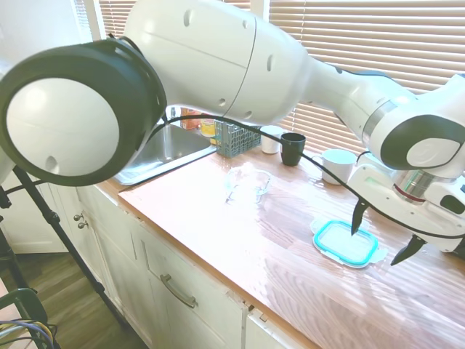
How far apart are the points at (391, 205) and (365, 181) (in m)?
0.06
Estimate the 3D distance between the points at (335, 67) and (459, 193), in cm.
25.8
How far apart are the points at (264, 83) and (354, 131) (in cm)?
22.9
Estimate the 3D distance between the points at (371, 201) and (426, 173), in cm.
12.4
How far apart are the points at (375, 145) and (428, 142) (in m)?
0.06
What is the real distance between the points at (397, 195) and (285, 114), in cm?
31.5
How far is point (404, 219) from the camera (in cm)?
48.9
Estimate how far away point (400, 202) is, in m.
0.48
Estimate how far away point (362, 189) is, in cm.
53.3
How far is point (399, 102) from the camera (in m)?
0.36
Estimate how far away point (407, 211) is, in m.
0.48
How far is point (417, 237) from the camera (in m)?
0.49
